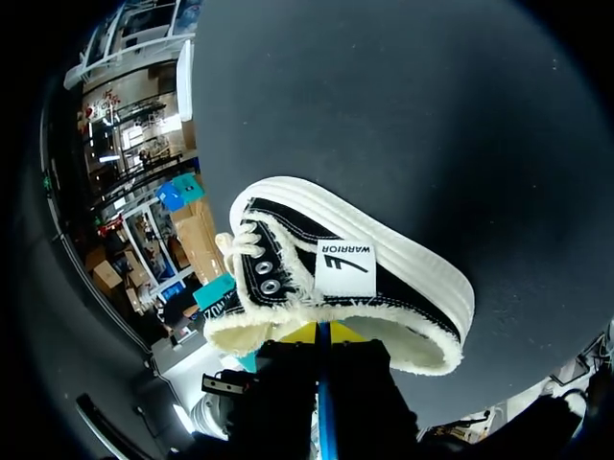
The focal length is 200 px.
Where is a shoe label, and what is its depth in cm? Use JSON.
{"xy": [343, 267], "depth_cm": 11.4}
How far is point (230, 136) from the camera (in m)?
0.24
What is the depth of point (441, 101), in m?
0.07
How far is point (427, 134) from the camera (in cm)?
9.0
